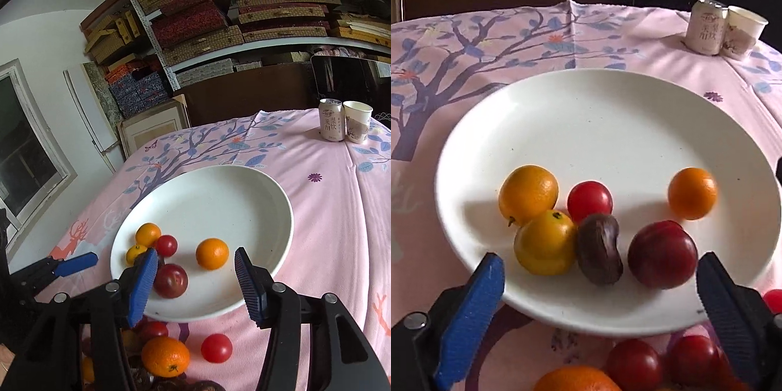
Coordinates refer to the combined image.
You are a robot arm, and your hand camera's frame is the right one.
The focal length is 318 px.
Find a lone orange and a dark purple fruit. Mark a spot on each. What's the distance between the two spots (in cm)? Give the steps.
Lone orange: at (693, 193), depth: about 20.7 cm
Dark purple fruit: at (599, 249), depth: about 16.2 cm
Gap in the image plane: about 6.9 cm
Depth gap = 20.7 - 16.2 = 4.5 cm
Total distance = sqrt(gap in the image plane^2 + depth gap^2) = sqrt(6.9^2 + 4.5^2) = 8.2 cm
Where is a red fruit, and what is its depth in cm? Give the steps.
Position in the image: (590, 200)
Edge pixels: (566, 207), (611, 193)
Apparent span = sqrt((611 - 566)^2 + (207 - 193)^2) = 47 px
True span: about 3.0 cm
Distance = focal length * true span / apparent span = 318 * 3.0 / 47 = 20.3 cm
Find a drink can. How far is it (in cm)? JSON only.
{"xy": [707, 27], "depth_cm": 45.8}
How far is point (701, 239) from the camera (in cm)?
21.8
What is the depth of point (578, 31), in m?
0.483
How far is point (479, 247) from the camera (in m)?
0.175
